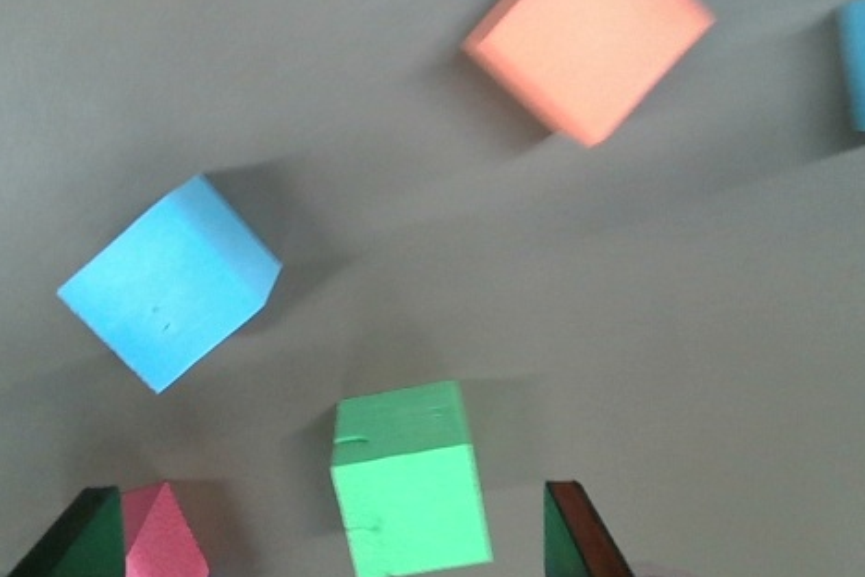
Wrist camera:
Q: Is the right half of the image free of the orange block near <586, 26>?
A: no
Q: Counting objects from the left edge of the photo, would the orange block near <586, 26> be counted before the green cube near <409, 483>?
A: no
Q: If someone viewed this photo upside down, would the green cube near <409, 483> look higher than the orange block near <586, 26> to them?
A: yes
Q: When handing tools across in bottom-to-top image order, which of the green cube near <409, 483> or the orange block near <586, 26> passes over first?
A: the green cube
